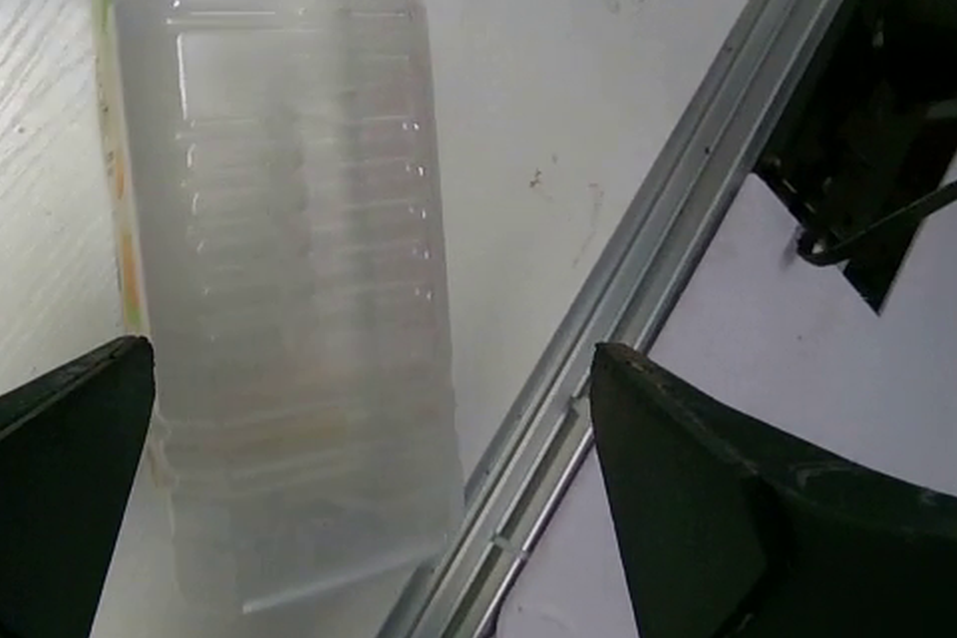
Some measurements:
left/right shift for the arm base mount at [900, 44]: Right 23 cm.
fingers to the bottle at [282, 184] forward along the gripper's pointing direction: 5 cm.
hand lateral shift for the bottle at [282, 184]: Left 2 cm.
TCP to the arm base mount at [900, 44] along tool axis: 22 cm.
